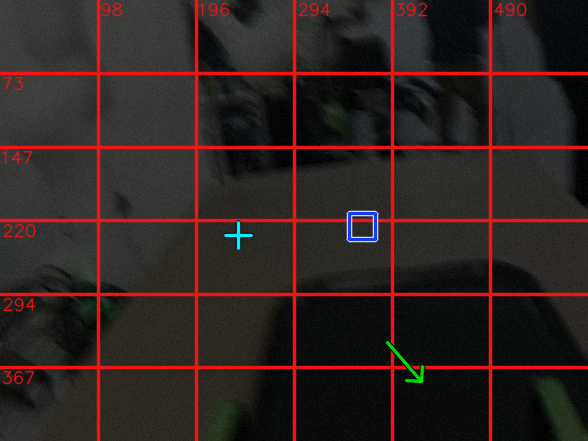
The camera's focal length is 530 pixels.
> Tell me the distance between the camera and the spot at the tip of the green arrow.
15.2 inches
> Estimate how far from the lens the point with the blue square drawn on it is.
26.9 inches
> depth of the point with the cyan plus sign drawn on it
29.2 inches
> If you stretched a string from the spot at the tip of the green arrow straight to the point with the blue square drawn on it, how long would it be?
12.5 inches
